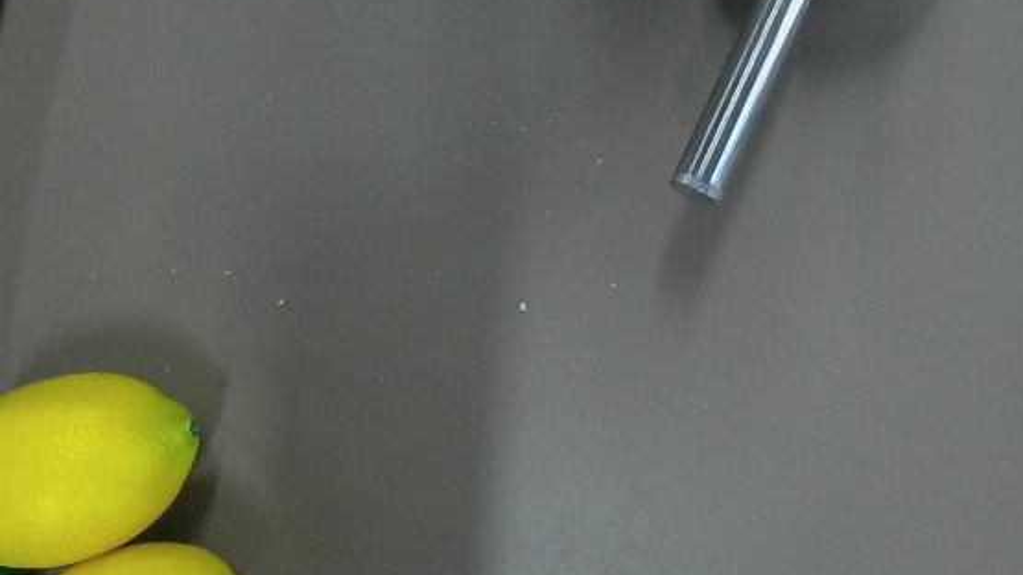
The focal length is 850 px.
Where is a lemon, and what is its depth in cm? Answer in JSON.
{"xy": [96, 448], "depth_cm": 29.4}
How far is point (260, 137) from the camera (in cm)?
34.3
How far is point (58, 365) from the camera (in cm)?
34.5
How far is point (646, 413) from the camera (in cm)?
34.2
